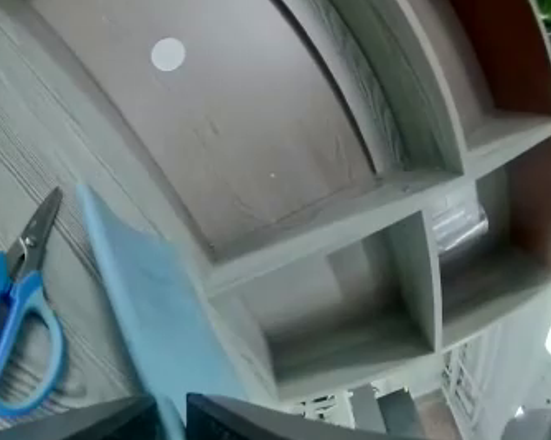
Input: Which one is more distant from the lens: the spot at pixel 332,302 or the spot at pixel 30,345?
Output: the spot at pixel 332,302
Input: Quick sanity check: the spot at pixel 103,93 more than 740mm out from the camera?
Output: no
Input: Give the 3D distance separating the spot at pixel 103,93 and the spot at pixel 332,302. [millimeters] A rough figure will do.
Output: 518mm
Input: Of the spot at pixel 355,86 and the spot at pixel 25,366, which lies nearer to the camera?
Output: the spot at pixel 25,366
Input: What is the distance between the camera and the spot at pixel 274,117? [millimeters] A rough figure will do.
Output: 360mm
